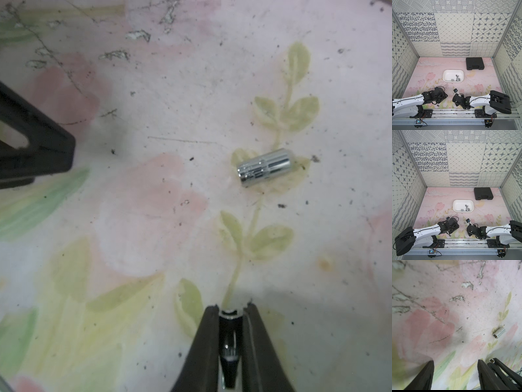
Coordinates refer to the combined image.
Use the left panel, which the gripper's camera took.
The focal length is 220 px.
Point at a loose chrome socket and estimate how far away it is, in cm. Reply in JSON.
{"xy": [265, 167], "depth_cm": 10.8}
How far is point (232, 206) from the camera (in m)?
0.115
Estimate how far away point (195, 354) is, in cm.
6.8
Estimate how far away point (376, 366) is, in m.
0.095
